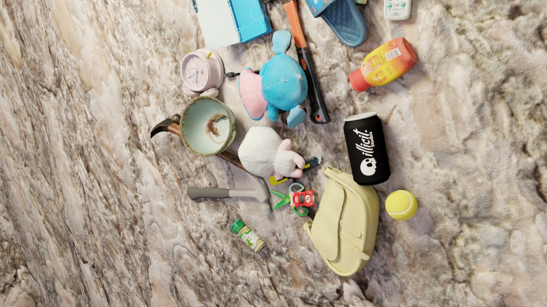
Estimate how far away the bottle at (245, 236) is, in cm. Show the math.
Edge pixels: (233, 222), (261, 249)
Physical size ≈ 11.2 cm
Size in pixels = sqrt((261 - 233)^2 + (249 - 222)^2) = 39 px
Focal length ≈ 390 px
Distance from the camera = focal length * physical size / size in pixels = 390 * 11.2 / 39 = 112.0 cm
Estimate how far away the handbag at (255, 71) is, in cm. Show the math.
Edge pixels: (266, 47), (279, 114)
Physical size ≈ 16.6 cm
Size in pixels = sqrt((279 - 266)^2 + (114 - 47)^2) = 68 px
Distance from the camera = focal length * physical size / size in pixels = 390 * 16.6 / 68 = 95.2 cm
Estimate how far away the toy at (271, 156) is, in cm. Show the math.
Edge pixels: (239, 158), (303, 158)
Physical size ≈ 16.1 cm
Size in pixels = 303 - 239 = 64 px
Distance from the camera = focal length * physical size / size in pixels = 390 * 16.1 / 64 = 98.1 cm
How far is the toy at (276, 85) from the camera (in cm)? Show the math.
Edge pixels: (288, 31), (289, 128)
Physical size ≈ 22.2 cm
Size in pixels = sqrt((289 - 288)^2 + (128 - 31)^2) = 97 px
Distance from the camera = focal length * physical size / size in pixels = 390 * 22.2 / 97 = 89.3 cm
